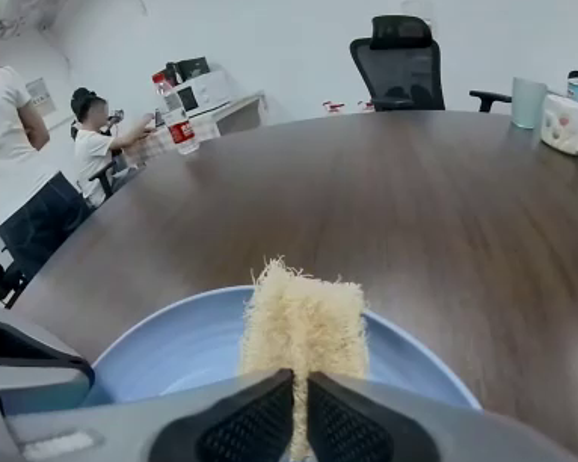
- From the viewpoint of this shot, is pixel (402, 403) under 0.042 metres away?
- No.
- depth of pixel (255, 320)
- 12 centimetres.
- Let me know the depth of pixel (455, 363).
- 10 centimetres.
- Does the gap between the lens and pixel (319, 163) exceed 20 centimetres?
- Yes.
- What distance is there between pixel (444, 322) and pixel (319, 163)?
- 29 centimetres.
